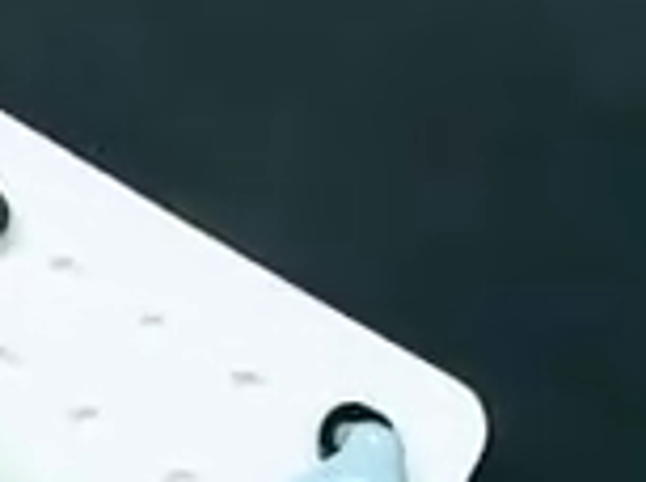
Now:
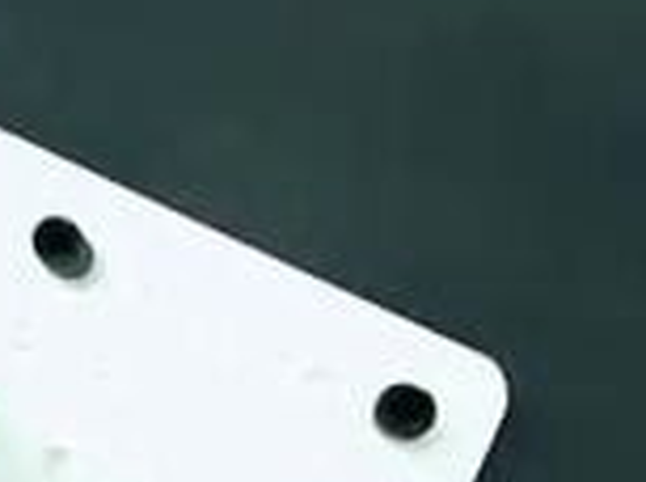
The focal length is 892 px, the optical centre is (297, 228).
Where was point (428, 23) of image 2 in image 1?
[434, 3]
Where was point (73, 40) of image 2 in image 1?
out of view
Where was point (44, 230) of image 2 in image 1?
out of view
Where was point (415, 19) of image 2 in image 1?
out of view
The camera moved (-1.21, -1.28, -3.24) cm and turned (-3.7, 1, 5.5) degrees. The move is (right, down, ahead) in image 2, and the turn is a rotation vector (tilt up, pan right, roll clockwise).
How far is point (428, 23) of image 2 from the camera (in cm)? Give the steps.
Match in image 1: (434, 3)
Lens distortion: too large to triangulate
Depth ≈ 22.5 cm
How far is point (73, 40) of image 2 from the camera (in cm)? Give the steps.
Match in image 1: out of view, so can't triangulate
Depth ≈ 22.1 cm
